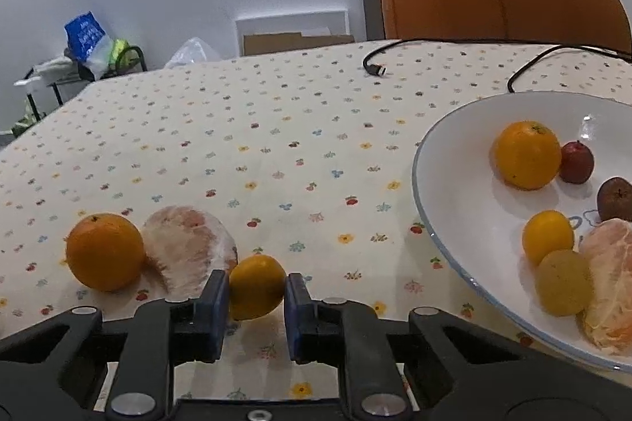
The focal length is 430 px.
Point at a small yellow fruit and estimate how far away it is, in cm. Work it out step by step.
Location: (258, 280)
Opposite edges: (257, 254), (258, 317)
Size in the image = √((258 - 257)² + (317 - 254)²) = 63 px
True size ≈ 2.2 cm
Depth = focal length · true size / size in the image = 430 · 2.2 / 63 = 15.0 cm
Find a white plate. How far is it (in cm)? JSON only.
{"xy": [474, 218], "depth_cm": 19.1}
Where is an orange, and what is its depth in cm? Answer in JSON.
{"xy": [105, 251], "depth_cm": 19.7}
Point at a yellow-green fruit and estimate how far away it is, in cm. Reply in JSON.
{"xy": [563, 275], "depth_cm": 13.2}
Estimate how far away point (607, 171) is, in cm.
19.8
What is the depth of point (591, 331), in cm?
12.0
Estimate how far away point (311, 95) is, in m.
0.375
